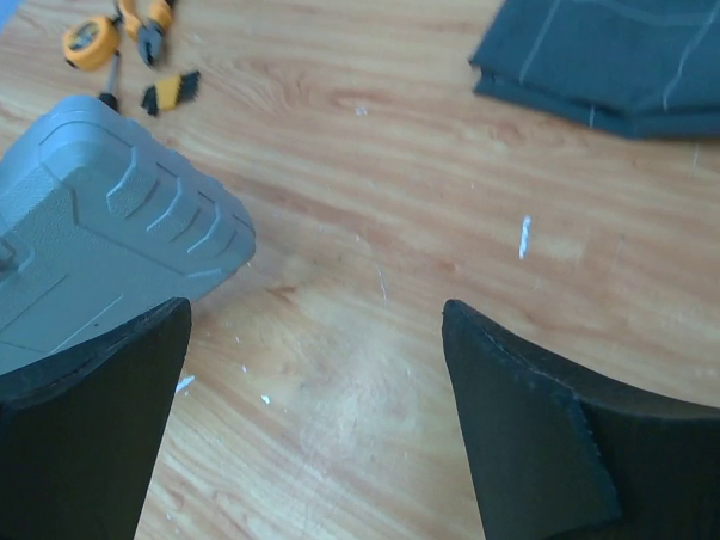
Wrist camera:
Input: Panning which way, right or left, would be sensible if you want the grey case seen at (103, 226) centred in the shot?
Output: left
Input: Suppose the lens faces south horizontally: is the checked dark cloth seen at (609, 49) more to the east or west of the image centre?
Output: west
